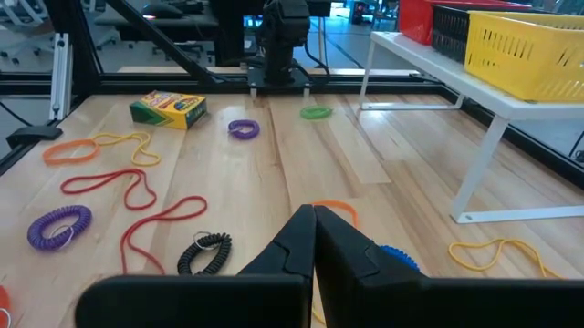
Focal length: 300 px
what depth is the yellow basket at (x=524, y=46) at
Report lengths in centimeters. 24.5 centimeters
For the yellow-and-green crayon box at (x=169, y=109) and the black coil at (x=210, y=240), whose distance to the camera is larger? the yellow-and-green crayon box
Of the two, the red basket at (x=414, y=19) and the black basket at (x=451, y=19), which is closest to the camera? the black basket
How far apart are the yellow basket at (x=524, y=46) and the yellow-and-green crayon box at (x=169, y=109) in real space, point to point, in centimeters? 43.9 centimeters
